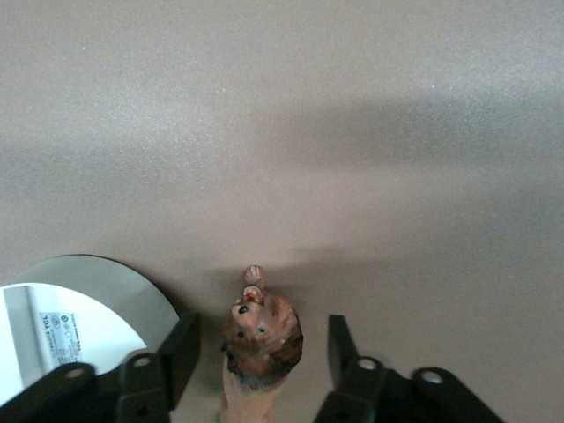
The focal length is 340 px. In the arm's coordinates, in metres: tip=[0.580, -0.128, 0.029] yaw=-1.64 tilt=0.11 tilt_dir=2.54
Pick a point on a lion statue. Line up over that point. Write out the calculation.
Lion statue: pixel (262, 340)
Where the gripper would land: (263, 344)
Error right in the picture ≈ 0.005 m
Error up in the picture ≈ 0.026 m
Picture right, in the arm's axes = (cos(yaw), sin(yaw)) = (cos(-1.64), sin(-1.64)) = (-0.069, -0.998)
Picture up, in the arm's axes = (-sin(yaw), cos(yaw)) = (0.998, -0.069)
Move = error right × picture right + error up × picture up = 0.005 × (-0.069, -0.998) + 0.026 × (0.998, -0.069) = (0.026, -0.007) m
Goal = tip + move = (0.580, -0.128) + (0.026, -0.007) = (0.606, -0.135) m
Distance to move = √(0.026² + (-0.007)²) = 0.027 m
Lined up before moving (within 0.02 m)? 0.027 ≥ 0.02, so no
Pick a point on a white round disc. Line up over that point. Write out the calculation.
White round disc: pixel (79, 308)
Where the gripper would land: (263, 344)
Error right in the picture ≈ -0.087 m
Error up in the picture ≈ 0.019 m
Picture right, in the arm's axes = (cos(yaw), sin(yaw)) = (cos(-1.64), sin(-1.64)) = (-0.069, -0.998)
Picture up, in the arm's axes = (-sin(yaw), cos(yaw)) = (0.998, -0.069)
Move = error right × picture right + error up × picture up = -0.087 × (-0.069, -0.998) + 0.019 × (0.998, -0.069) = (0.025, 0.086) m
Goal = tip + move = (0.580, -0.128) + (0.025, 0.086) = (0.605, -0.042) m
Distance to move = √(0.025² + 0.086²) = 0.090 m
Lined up before moving (within 0.02 m)? 0.090 ≥ 0.02, so no
